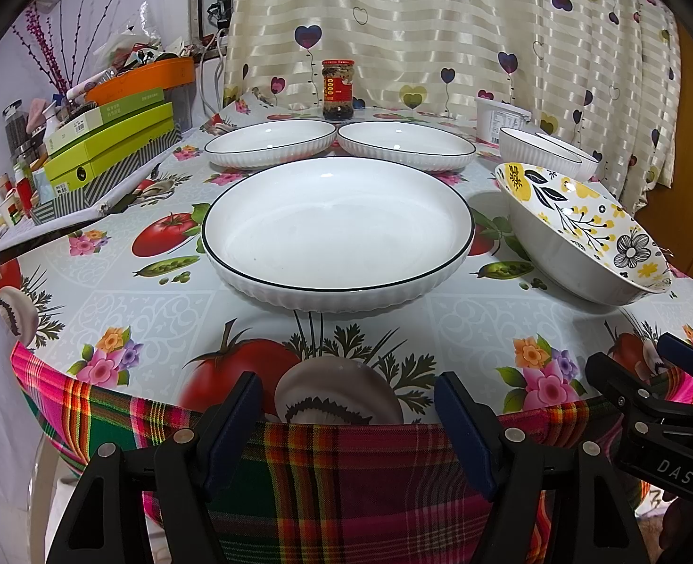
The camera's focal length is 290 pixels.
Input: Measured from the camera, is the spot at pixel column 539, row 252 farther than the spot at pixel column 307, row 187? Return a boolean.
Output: False
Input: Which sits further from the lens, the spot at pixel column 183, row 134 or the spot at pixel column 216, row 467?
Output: The spot at pixel column 183, row 134 is more distant.
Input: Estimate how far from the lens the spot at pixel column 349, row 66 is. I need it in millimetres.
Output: About 466 millimeters.
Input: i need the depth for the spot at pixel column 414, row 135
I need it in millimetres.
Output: It's 381 millimeters away.
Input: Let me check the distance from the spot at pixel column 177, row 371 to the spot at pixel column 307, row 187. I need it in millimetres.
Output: 175 millimeters or so.
